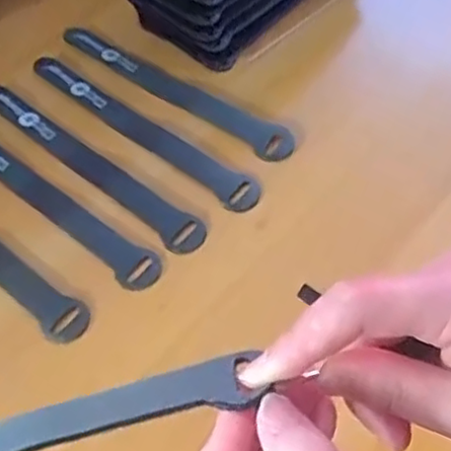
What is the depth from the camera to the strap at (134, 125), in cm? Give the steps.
Opposite edges: (34, 69), (257, 203)
Actual span parallel to the image plane: about 17.7 cm
Apparent span = sqrt((257 - 34)^2 + (203 - 69)^2) = 260 px
Focal length: about 670 px
Depth = focal length * actual span / apparent span = 670 * 17.7 / 260 = 45.6 cm
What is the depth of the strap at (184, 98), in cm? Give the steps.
Opposite edges: (64, 39), (293, 152)
Actual span parallel to the image plane: about 18.0 cm
Apparent span = sqrt((293 - 64)^2 + (152 - 39)^2) = 255 px
Depth = focal length * actual span / apparent span = 670 * 18.0 / 255 = 47.3 cm
